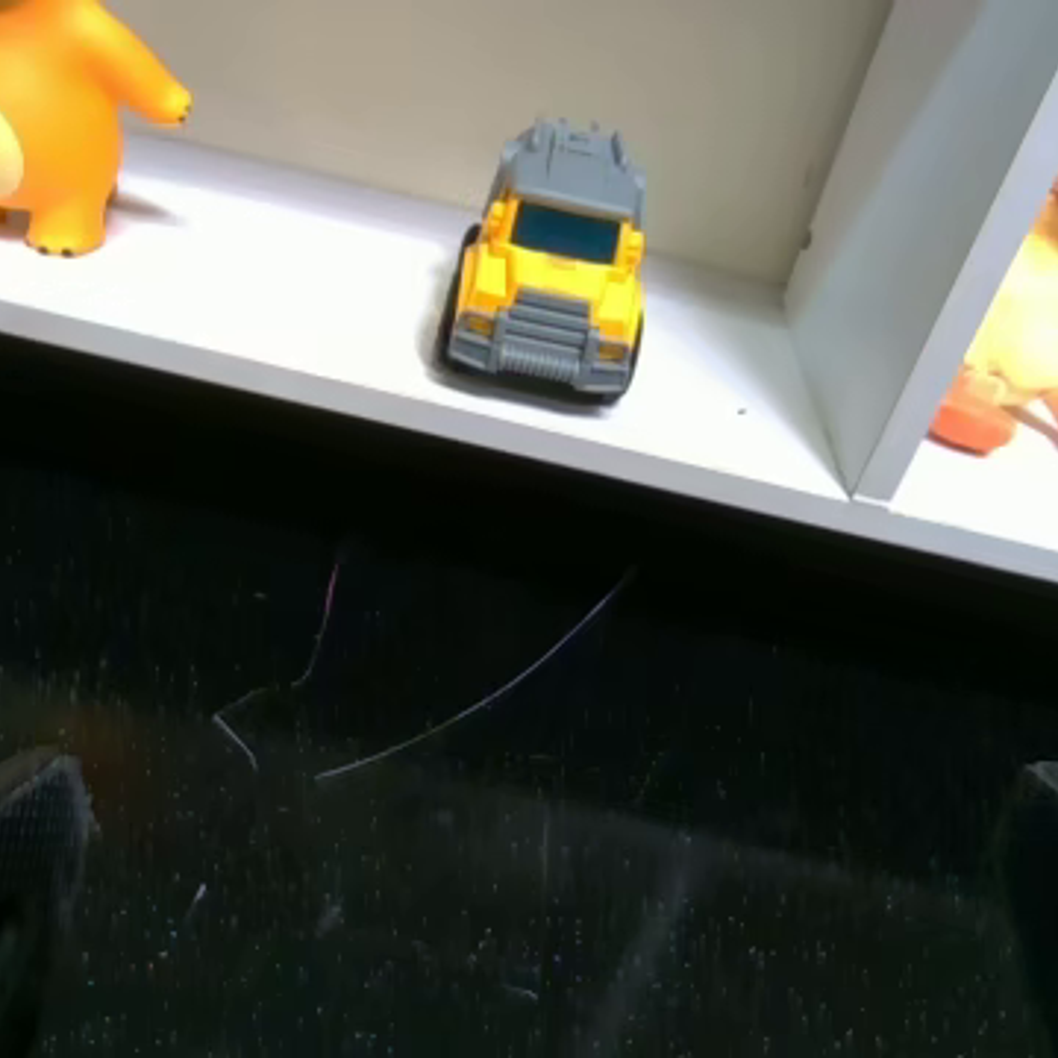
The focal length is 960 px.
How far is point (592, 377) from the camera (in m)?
0.294
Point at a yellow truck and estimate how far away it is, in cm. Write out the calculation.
Pixel: (551, 260)
Endpoints: (468, 235), (642, 276)
Apparent span = √((642 − 468)² + (276 − 235)²) = 179 px
True span ≈ 5.7 cm
Depth = focal length × true span ÷ apparent span = 960 × 5.7 ÷ 179 = 30.6 cm
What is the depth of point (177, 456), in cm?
40.9
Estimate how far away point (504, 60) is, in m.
0.421
